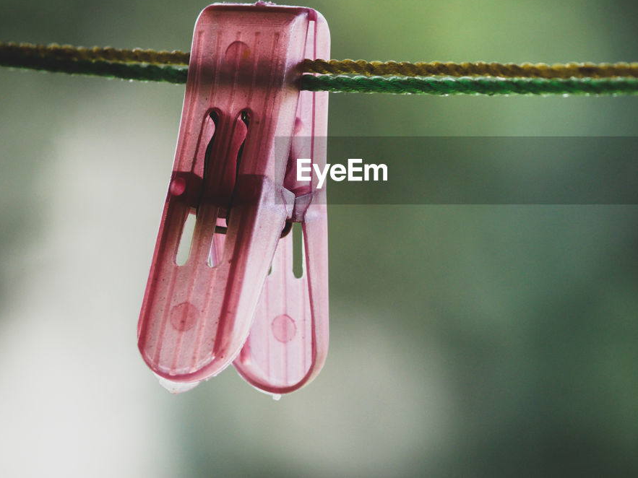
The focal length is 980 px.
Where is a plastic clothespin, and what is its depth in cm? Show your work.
Location: (243, 210)
Edge pixels: (227, 365), (260, 2)
Size in pixels = √((260 − 227)² + (365 − 2)²) = 364 px
Actual size ≈ 7.0 cm
Distance from the camera = focal length × actual size ÷ size in pixels = 980 × 7.0 ÷ 364 = 18.8 cm
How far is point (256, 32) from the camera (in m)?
0.189
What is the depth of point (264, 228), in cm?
18.4
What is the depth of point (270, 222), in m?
0.185
